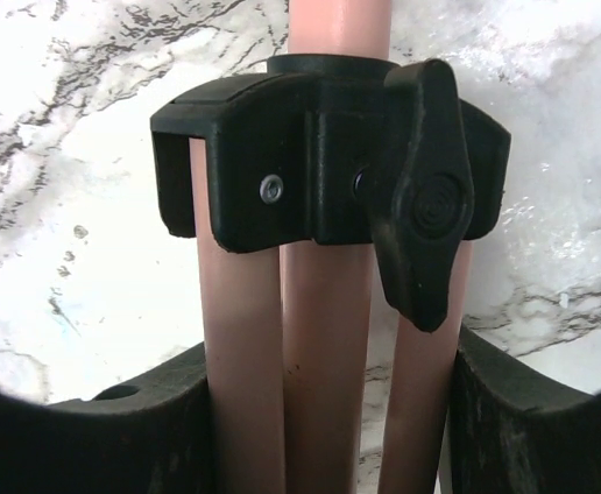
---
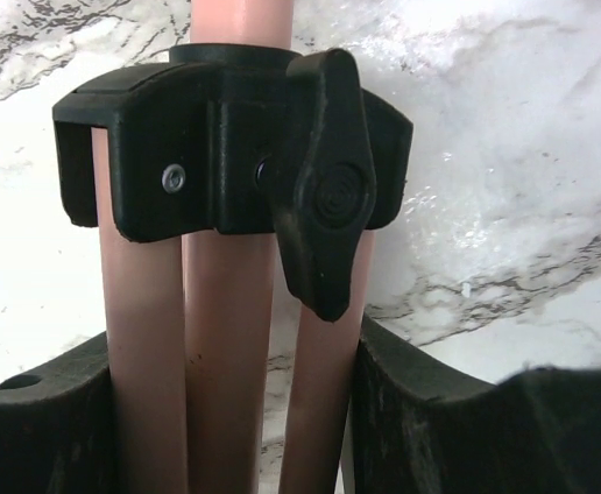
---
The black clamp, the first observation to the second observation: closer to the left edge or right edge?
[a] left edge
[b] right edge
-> a
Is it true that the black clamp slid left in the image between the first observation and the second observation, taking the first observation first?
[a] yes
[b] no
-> a
